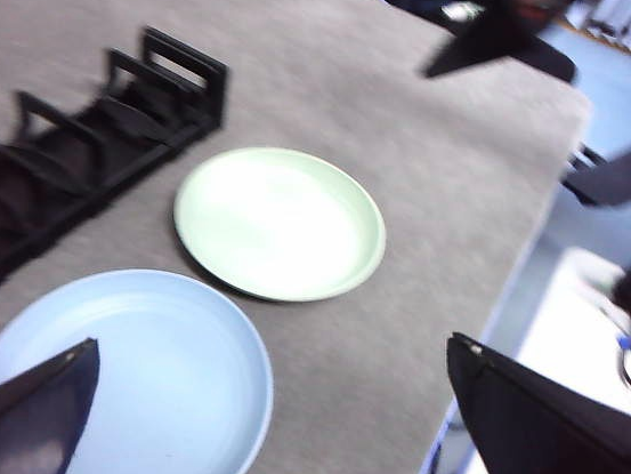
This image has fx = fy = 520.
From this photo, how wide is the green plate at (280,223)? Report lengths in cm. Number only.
20.8

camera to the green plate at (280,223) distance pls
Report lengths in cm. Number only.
51.9

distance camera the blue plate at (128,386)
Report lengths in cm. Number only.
38.4

